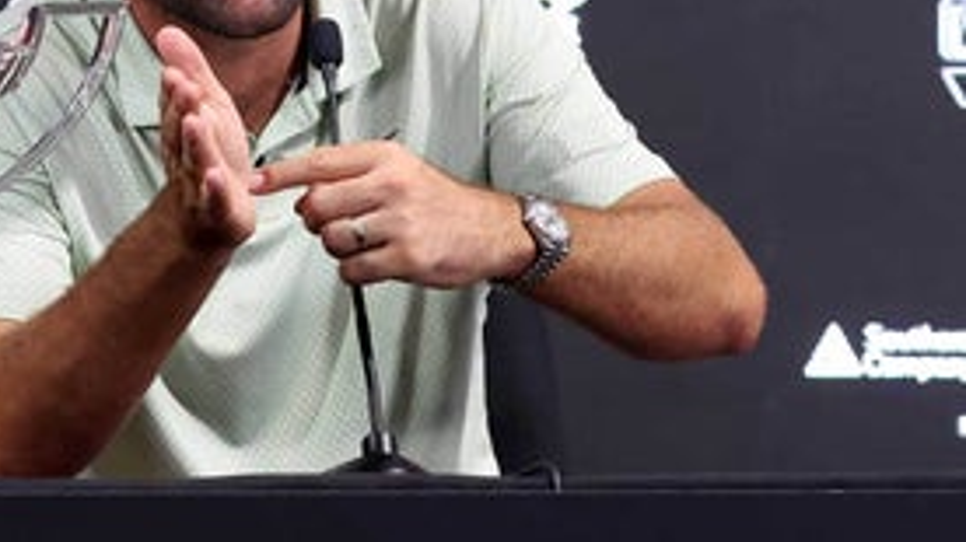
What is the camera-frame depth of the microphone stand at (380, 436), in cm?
424.8
